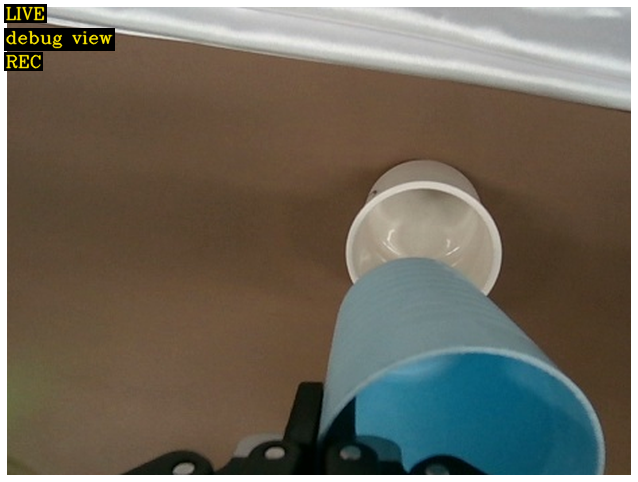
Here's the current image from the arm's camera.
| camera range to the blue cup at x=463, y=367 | 20.2 cm |
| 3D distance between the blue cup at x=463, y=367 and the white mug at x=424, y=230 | 19.8 cm |
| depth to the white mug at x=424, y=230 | 39.0 cm |
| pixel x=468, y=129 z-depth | 36.1 cm |
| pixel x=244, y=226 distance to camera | 42.2 cm |
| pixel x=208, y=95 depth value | 39.0 cm |
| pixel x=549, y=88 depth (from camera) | 33.4 cm |
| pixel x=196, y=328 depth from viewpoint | 46.7 cm |
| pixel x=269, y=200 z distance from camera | 41.0 cm |
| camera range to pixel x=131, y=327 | 47.9 cm |
